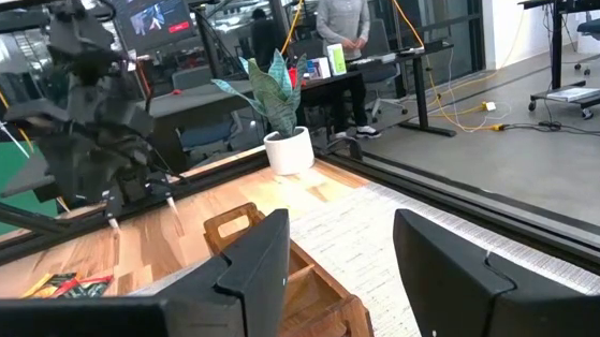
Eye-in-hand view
Which of these is closer to the viewer: the spot at pixel 454,317 or the spot at pixel 509,214?
the spot at pixel 454,317
How far is the spot at pixel 25,169 located from the spot at pixel 416,281 (millimetres)?
1299 millimeters
Along the viewing direction, how far away is the spot at pixel 516,15 (millimetres)?
4180 millimeters
What's the camera's distance to the spot at pixel 416,281 (millimetres)?
88 millimeters
Depth of the spot at pixel 489,242 from the viewer (millimetres)?
371 millimeters
Range to the spot at pixel 435,150 (millimetres)?
2798 millimeters
Distance, the spot at pixel 509,214 to the spot at pixel 489,242 (millimetres)?
47 millimeters
What distance is the spot at pixel 25,169 from the camera at (millimetres)?
1069 millimeters
